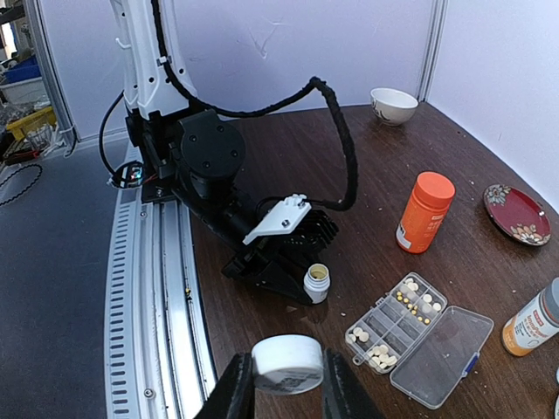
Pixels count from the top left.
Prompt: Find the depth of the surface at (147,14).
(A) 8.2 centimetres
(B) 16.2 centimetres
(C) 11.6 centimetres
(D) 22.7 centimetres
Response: D

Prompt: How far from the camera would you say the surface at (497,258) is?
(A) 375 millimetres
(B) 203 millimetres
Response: A

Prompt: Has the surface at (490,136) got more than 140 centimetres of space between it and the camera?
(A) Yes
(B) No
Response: B

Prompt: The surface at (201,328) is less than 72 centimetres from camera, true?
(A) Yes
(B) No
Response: A

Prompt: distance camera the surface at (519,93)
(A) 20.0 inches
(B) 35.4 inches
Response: A

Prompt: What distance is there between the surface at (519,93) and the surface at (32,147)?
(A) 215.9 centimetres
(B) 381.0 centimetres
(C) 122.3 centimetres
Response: C

